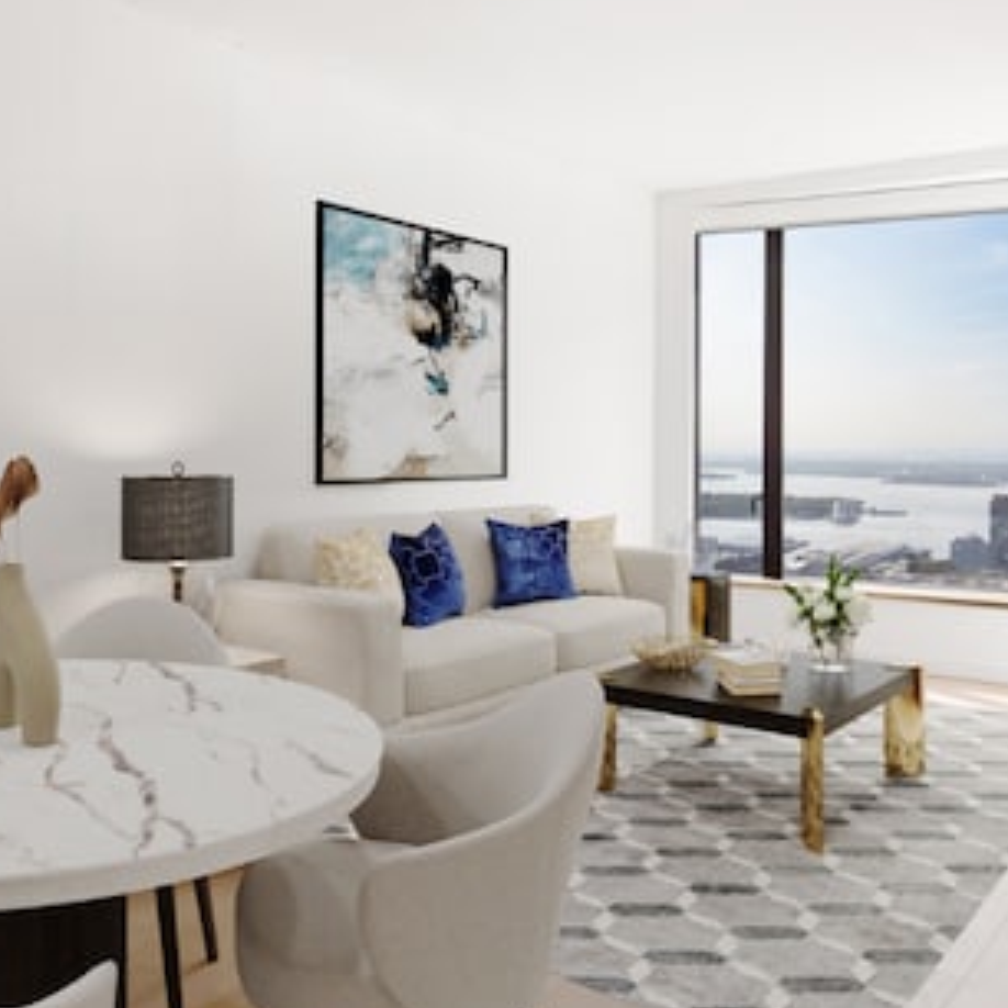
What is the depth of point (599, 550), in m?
5.559
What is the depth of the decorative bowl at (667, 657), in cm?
405.5
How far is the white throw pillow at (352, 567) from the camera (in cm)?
430.5
